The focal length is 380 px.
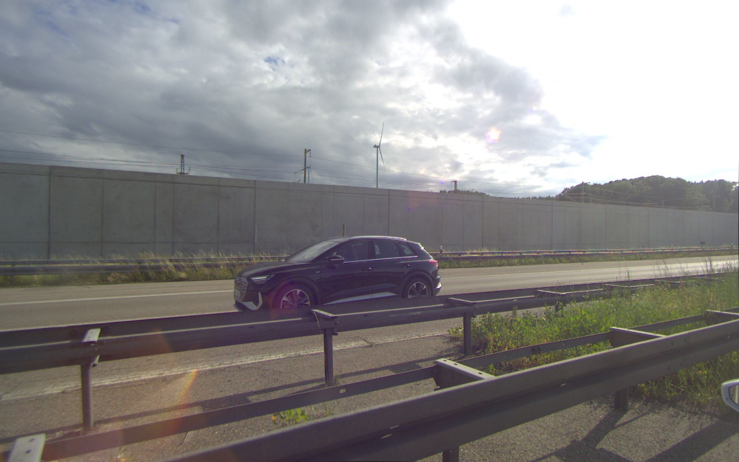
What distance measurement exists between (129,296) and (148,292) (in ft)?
2.79

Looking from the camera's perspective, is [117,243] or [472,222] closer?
[117,243]

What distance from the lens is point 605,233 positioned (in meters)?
44.3

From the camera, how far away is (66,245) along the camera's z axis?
62.7ft

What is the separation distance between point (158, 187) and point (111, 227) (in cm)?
308

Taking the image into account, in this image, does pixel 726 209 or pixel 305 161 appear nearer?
pixel 305 161

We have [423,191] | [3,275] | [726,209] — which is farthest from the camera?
[726,209]

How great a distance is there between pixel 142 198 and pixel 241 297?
1473 cm

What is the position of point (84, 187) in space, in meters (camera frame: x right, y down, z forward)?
(-14.80, -2.30, 19.46)

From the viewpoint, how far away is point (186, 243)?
71.8 ft

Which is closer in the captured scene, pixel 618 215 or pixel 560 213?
pixel 560 213

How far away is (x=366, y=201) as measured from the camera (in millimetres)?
27952

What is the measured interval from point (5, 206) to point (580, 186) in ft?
281

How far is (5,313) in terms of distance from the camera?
7.57m

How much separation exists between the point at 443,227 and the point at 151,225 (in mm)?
21181

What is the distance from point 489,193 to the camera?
3451cm

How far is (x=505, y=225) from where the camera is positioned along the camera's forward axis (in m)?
35.6

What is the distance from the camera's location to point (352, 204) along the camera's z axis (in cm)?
2741

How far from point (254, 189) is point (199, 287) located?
13.0m

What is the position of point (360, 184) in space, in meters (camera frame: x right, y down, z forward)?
(-0.87, -3.49, 27.73)

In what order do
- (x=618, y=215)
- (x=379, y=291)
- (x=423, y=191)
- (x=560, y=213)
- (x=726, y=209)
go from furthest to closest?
(x=726, y=209)
(x=618, y=215)
(x=560, y=213)
(x=423, y=191)
(x=379, y=291)

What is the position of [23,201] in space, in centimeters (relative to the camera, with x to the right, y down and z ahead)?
(-1682, -147, 1828)

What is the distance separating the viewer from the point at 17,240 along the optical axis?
18.2 meters
